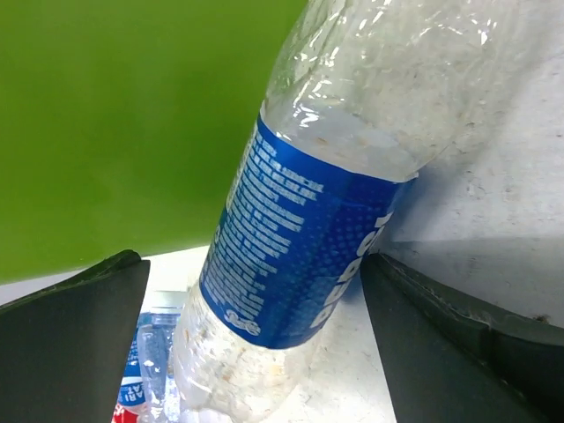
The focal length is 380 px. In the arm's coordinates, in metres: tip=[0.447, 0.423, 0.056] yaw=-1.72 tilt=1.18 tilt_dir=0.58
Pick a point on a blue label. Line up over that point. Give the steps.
Blue label: at (306, 247)
Where the gripper would land: (254, 257)
Error right in the image ≈ 0.038 m
Error up in the image ≈ 0.012 m
Image right, in the arm's axes = (cos(yaw), sin(yaw)) = (cos(-1.72), sin(-1.72)) = (-0.149, -0.989)
Image up, in the arm's axes = (-sin(yaw), cos(yaw)) = (0.989, -0.149)
Move = error right * image right + error up * image up = 0.038 * (-0.149, -0.989) + 0.012 * (0.989, -0.149) = (0.006, -0.039) m
Target = tip + move = (0.447, 0.423) + (0.006, -0.039) = (0.453, 0.384) m
Length of the move = sqrt(0.006^2 + (-0.039)^2) = 0.039 m
Lined up already (within 0.02 m)? 0.039 >= 0.02, so no
